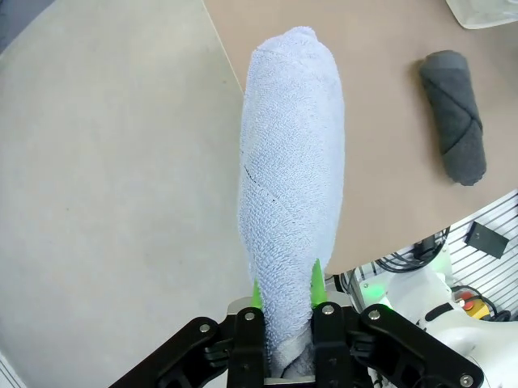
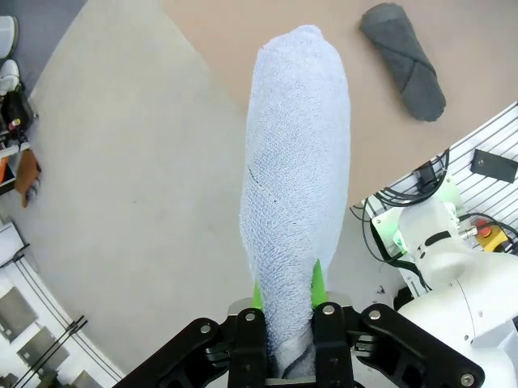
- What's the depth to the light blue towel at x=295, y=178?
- 138 millimetres or so.
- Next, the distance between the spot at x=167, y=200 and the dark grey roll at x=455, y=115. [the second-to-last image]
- 1260 millimetres
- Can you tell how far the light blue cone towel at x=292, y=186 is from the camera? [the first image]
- Its depth is about 136 millimetres.
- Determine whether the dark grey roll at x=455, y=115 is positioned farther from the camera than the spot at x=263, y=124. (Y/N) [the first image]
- Y
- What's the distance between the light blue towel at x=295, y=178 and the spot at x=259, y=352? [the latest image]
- Close to 81 millimetres.
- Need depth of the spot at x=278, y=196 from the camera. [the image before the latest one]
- 136 millimetres or so.
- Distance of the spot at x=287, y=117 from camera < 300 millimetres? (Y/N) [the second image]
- Y
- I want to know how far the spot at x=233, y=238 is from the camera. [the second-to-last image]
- Approximately 1384 millimetres.
